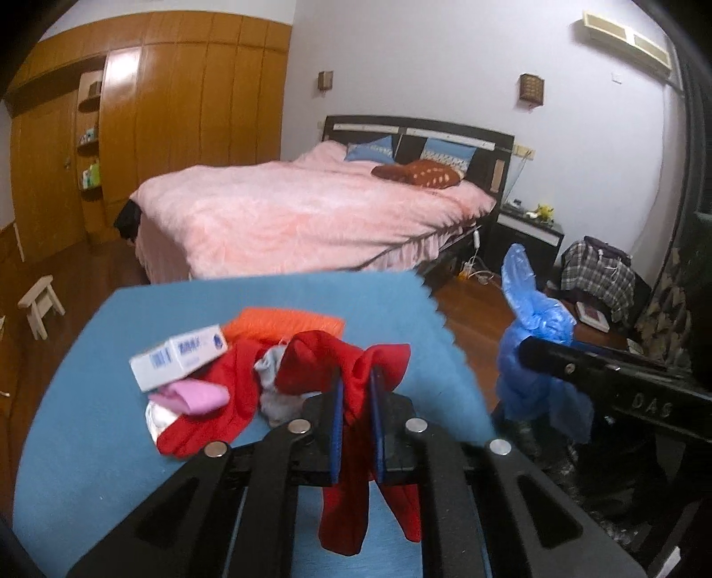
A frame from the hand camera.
Measured in 3D, the distance from the spot at column 490, row 242 to the spot at column 213, row 418 is 1.89m.
Of the spot at column 325, row 166 and the spot at column 364, row 135, the one in front from the camera's view is the spot at column 325, row 166.
The depth gap between the spot at column 165, row 349 and the farther spot at column 213, row 418 is 0.03m.
Depth comparison of the spot at column 144, row 400 and the spot at column 490, row 242: the farther is the spot at column 490, row 242.
Along the camera's viewing axis, the spot at column 581, row 265 is 1.37m out.
